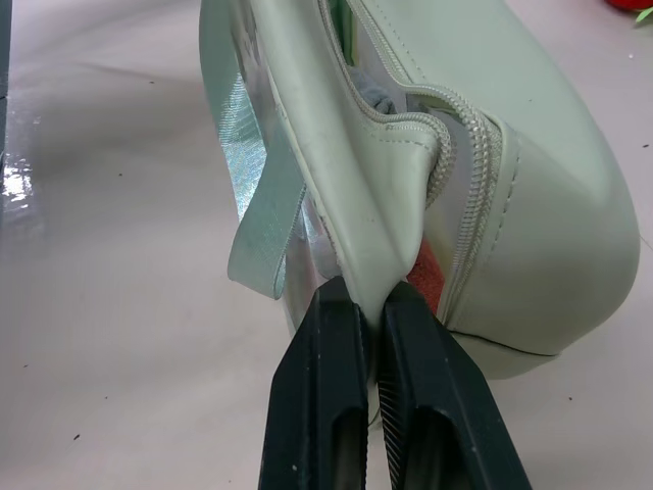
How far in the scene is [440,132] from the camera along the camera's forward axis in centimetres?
8.3

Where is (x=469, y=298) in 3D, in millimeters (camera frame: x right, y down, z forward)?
(35, 13, 95)

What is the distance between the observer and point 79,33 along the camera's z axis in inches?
14.12

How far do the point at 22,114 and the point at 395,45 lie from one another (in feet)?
1.070

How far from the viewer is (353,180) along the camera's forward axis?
3.12 inches

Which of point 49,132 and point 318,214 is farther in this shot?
point 49,132

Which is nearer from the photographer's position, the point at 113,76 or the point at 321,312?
the point at 321,312

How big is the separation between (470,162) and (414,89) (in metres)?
0.025

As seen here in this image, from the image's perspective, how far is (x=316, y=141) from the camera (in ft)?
0.266

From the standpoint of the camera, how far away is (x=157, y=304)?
221 millimetres

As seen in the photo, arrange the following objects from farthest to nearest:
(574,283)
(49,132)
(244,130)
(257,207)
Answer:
(49,132) → (244,130) → (257,207) → (574,283)

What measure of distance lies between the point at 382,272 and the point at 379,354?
1.6 cm

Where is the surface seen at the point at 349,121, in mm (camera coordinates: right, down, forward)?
(6, -27, 89)

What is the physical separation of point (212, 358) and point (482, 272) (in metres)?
0.155

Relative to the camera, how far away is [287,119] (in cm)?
8.5

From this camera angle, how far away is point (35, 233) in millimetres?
253

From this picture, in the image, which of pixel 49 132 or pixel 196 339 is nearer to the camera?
pixel 196 339

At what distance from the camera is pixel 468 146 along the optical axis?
8.2 cm

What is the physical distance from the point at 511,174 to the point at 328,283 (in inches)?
1.73

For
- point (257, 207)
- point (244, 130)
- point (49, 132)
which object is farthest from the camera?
point (49, 132)

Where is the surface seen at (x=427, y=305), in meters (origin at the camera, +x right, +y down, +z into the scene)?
(0.020, 0.011, 0.074)

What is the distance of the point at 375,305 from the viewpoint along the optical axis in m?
0.073
